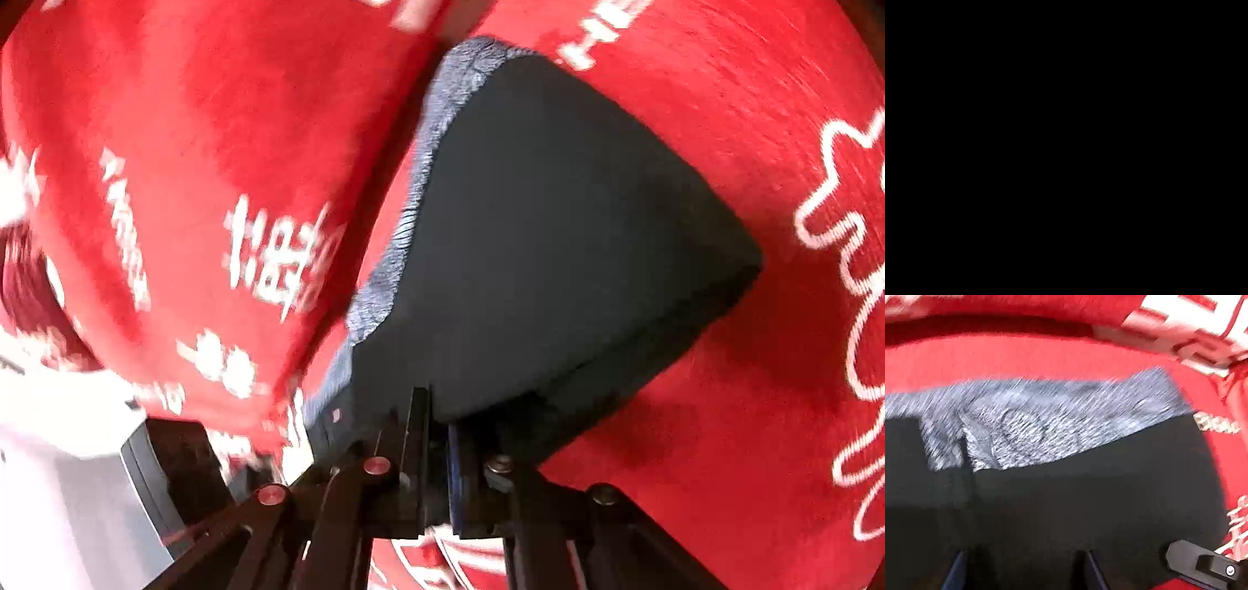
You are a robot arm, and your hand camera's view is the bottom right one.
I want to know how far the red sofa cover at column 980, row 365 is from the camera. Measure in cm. Relative to the camera, the red sofa cover at column 980, row 365 sits at a depth of 23.4 cm.
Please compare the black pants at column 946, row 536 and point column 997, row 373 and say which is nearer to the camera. Measured from the camera, the closer of the black pants at column 946, row 536 and point column 997, row 373 is the black pants at column 946, row 536.
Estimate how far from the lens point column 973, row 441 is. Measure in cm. Point column 973, row 441 appears at a camera distance of 17.9 cm.
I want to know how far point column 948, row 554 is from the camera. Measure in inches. Point column 948, row 554 sits 5.7 in from the camera.
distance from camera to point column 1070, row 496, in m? The camera sees point column 1070, row 496 at a depth of 0.184 m.
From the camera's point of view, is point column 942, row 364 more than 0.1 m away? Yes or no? Yes
